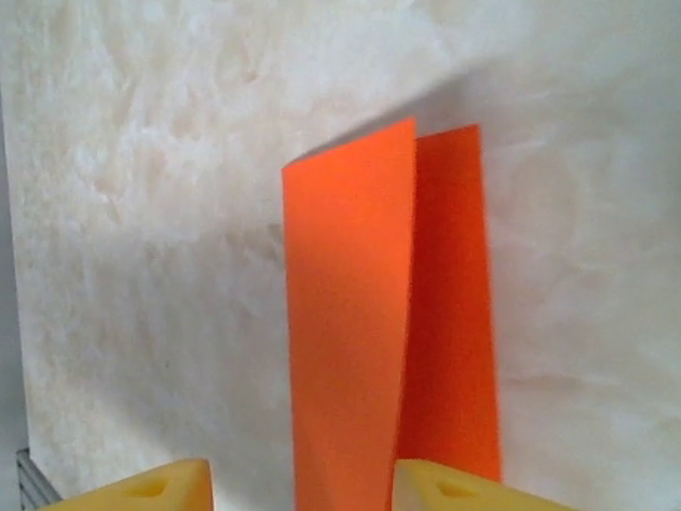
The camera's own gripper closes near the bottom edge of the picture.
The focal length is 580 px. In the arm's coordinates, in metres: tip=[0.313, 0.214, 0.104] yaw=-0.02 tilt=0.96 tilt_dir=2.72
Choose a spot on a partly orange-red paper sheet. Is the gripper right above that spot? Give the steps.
Partly orange-red paper sheet: pixel (383, 210)
Where the gripper would land: (591, 378)
Offset right in the picture: about -0.061 m
Offset up in the picture: about 0.043 m
Picture right, in the arm's axes = (cos(yaw), sin(yaw)) = (cos(-0.02), sin(-0.02)) = (1.000, -0.020)
Picture up, in the arm's axes = (-sin(yaw), cos(yaw)) = (0.020, 1.000)
Move = offset right * picture right + offset up * picture up = -0.061 * (1.000, -0.020) + 0.043 * (0.020, 1.000) = (-0.060, 0.044) m
Target = tip + move = (0.313, 0.214) + (-0.060, 0.044) = (0.253, 0.258) m
Length of the move = sqrt((-0.060)^2 + 0.044^2) = 0.074 m
Lined up (within 0.02 m)? 0.074 >= 0.02, so no
